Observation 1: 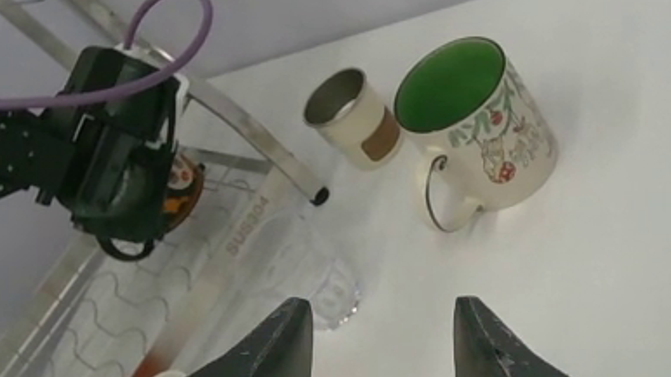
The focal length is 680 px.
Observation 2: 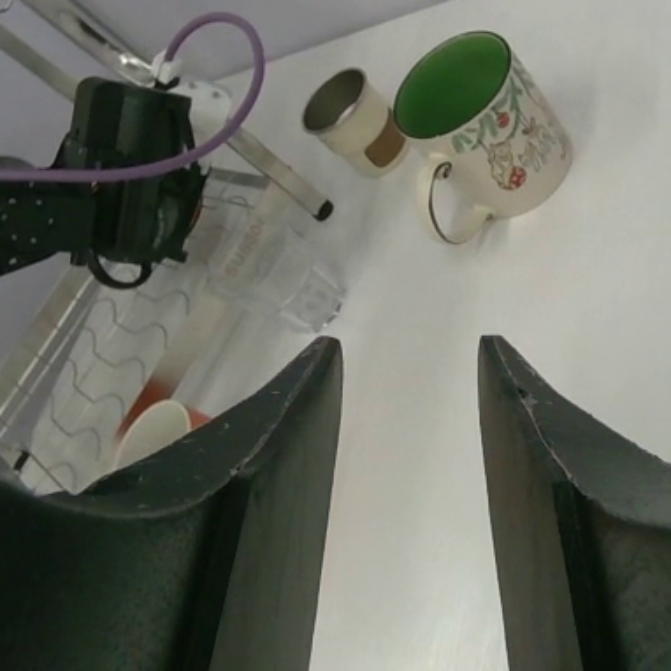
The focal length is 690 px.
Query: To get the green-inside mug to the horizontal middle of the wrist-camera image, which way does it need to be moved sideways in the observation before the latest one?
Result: Left.
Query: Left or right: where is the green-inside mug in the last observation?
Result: Right.
